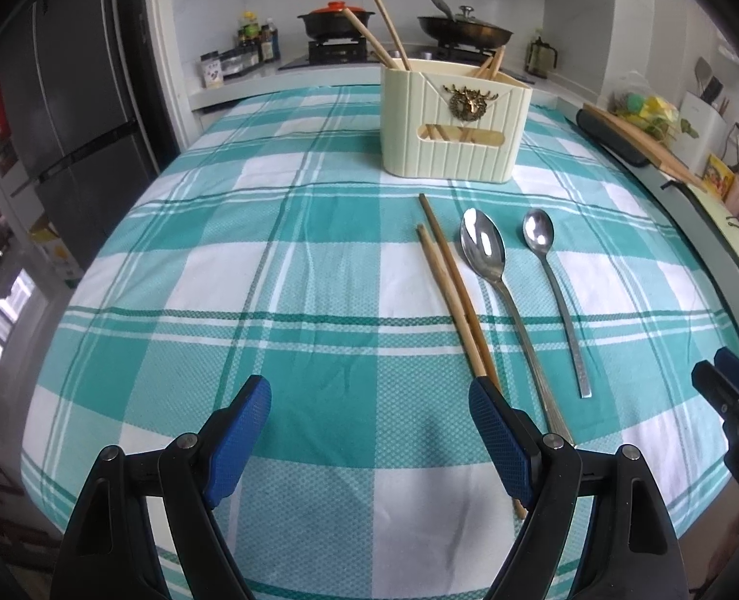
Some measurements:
Checking: how far is the cream utensil holder located at 455,118 from my camera right now?
1: 25.3 centimetres
2: 13.6 centimetres
1
Let me know the depth of the surface at 556,177.
1: 157.4 centimetres
2: 72.8 centimetres
3: 340.6 centimetres
4: 33.6 centimetres
4
Please report the distance between the lens and the large spoon located at 488,256.
1: 12.4 centimetres
2: 22.0 centimetres
2
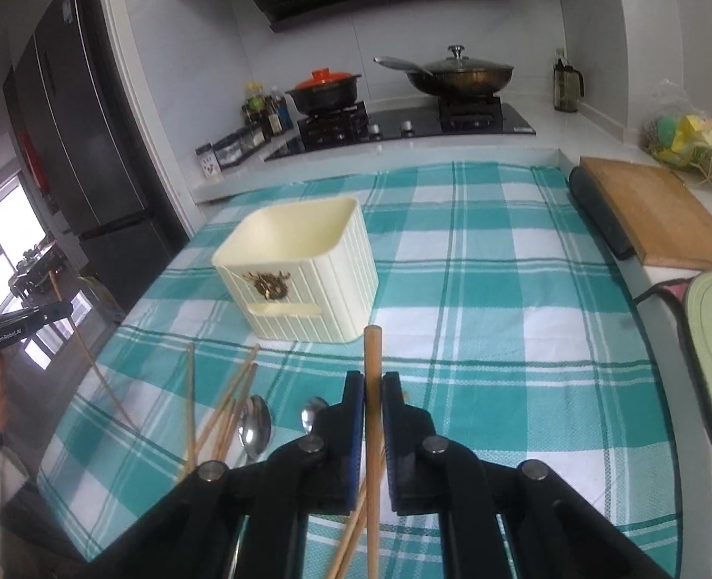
Checking: how far is the surface at 126,188 from my camera right now?
1: 87.4 centimetres
2: 186.9 centimetres
3: 40.8 centimetres
4: 19.1 centimetres
1
Let me know the depth of the surface at 514,368.
1: 29.2 centimetres
2: 8.2 centimetres
3: 15.5 centimetres
4: 4.3 centimetres
1
Please report the distance between the lens and the surface at 222,240.
1: 146.3 centimetres
2: 67.5 centimetres
2
